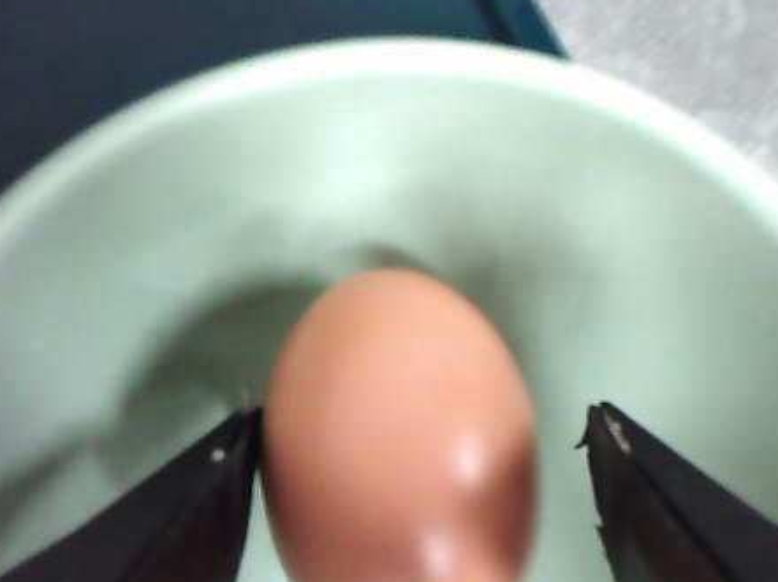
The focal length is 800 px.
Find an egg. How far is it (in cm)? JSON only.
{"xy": [400, 433], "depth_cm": 10.6}
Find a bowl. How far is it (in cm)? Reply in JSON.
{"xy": [115, 308], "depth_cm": 11.2}
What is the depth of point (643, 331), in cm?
14.0
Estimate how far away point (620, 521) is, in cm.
10.9
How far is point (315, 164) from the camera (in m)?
0.121
